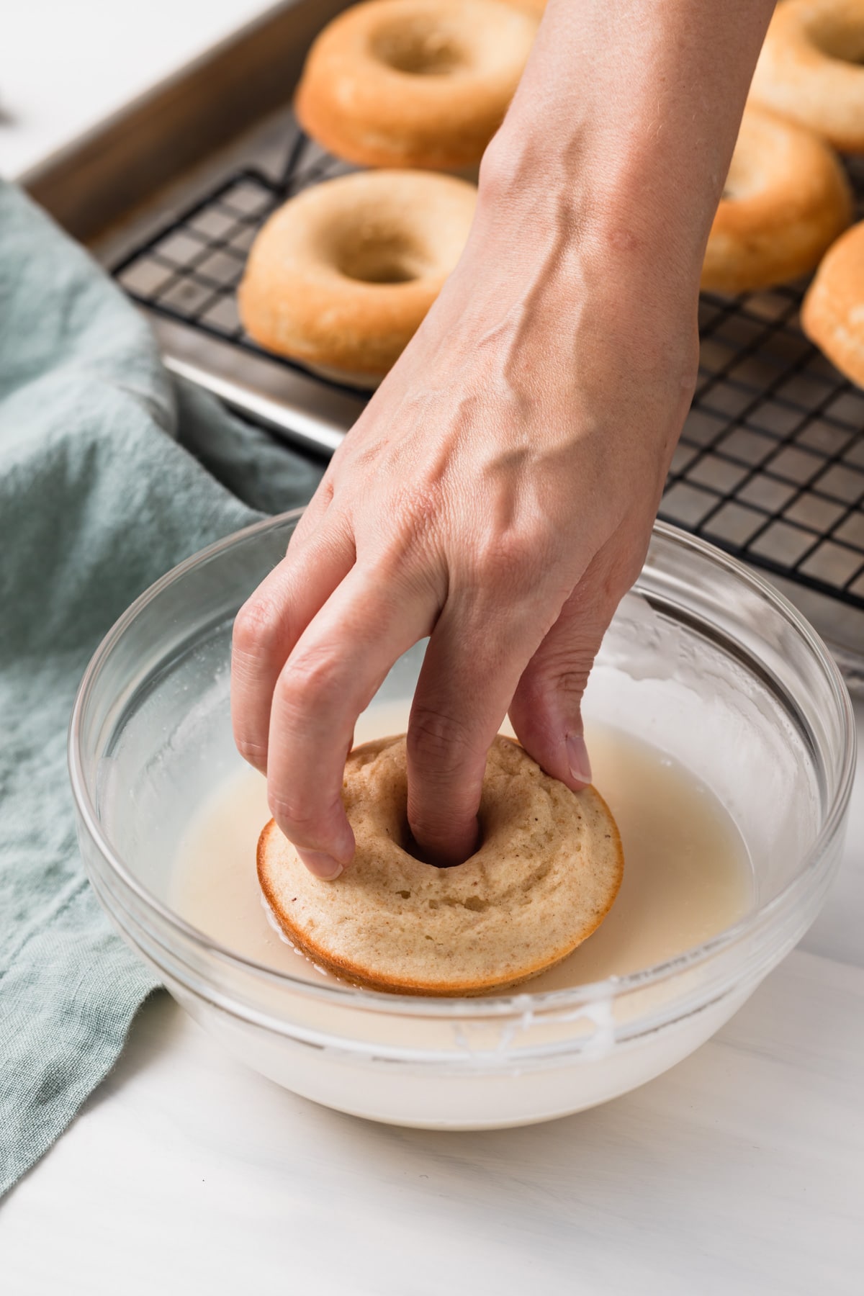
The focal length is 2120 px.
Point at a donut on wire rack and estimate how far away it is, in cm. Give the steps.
Position in the image: (775, 207)
Edges: (741, 291), (806, 129)
Span in pixels = √((806 − 741)² + (291 − 129)²) = 175 px
Physical span ≈ 5.4 cm
Distance = focal length × physical span / span in pixels = 2120 × 5.4 / 175 = 65.4 cm
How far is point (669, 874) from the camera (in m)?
0.455
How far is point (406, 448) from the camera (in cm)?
40.9
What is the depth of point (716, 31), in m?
0.435
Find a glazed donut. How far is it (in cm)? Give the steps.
Position in the image: (455, 905)
Edges: (268, 905), (621, 858)
Span in pixels = √((621 − 268)² + (905 − 858)²) = 356 px
Physical span ≈ 7.2 cm
Distance = focal length × physical span / span in pixels = 2120 × 7.2 / 356 = 42.9 cm
